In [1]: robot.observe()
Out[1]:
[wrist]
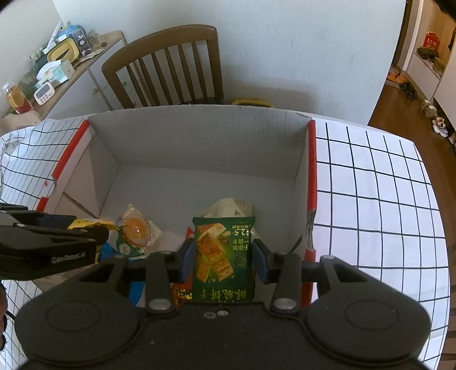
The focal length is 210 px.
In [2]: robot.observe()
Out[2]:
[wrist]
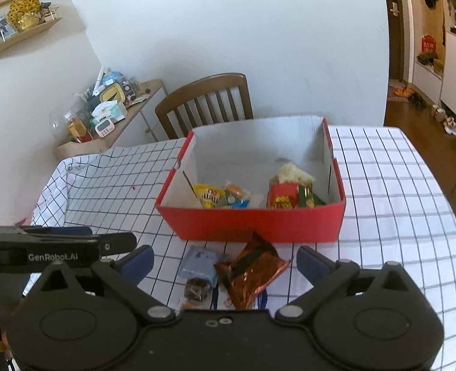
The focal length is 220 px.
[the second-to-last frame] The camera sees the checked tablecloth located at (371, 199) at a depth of 23.9 cm.
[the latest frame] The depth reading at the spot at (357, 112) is 110.7 cm.
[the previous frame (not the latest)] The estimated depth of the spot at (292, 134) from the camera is 20.0 cm.
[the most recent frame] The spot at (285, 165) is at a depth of 40.1 cm.
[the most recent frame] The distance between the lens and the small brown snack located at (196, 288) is 31.1 cm.
